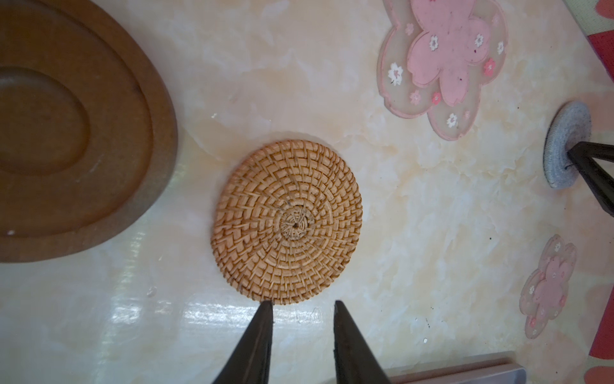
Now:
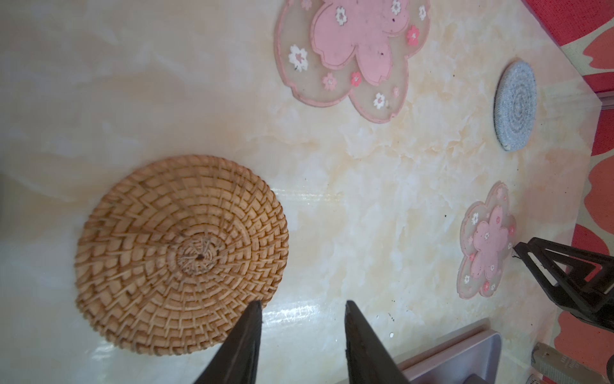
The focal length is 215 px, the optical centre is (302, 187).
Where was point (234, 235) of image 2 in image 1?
[323, 213]
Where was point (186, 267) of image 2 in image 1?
[285, 231]
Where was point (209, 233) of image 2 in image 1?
[306, 207]
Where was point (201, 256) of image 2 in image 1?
[297, 225]
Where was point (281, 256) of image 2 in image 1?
[353, 240]
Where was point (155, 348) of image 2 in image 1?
[252, 293]
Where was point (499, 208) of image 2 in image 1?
[541, 243]
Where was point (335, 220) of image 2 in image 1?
[397, 220]
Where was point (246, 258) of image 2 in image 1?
[327, 235]
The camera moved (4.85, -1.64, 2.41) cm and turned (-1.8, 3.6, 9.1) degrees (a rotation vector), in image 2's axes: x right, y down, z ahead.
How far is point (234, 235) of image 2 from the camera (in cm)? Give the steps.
Same point in image 1: (323, 213)
Lens distortion: small
With the camera's turn undone = (323, 213) rotated by (1.8, -3.6, -9.1) degrees = (313, 204)
Parallax in x = 313 - 234 = 79 px
Pixels from centre = 313 - 302 = 11 px
Depth = (focal length · move right - pixels from centre · move ahead) / parallax = (215 · 4.85 - 11 · 2.41) / 79 = (1042.75 - 26.51) / 79 = 1016.24 / 79 = 12.9 cm
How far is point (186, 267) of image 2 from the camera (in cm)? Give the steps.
Same point in image 1: (285, 231)
Lens distortion: small
With the camera's turn undone = (285, 231) rotated by (1.8, -3.6, -9.1) degrees = (278, 227)
Parallax in x = 278 - 186 = 92 px
Pixels from centre = 278 - 302 = -24 px
Depth = (focal length · move right - pixels from centre · move ahead) / parallax = (215 · 4.85 - (-24) · 2.41) / 92 = (1042.75 - (-57.84)) / 92 = 1100.59 / 92 = 12.0 cm
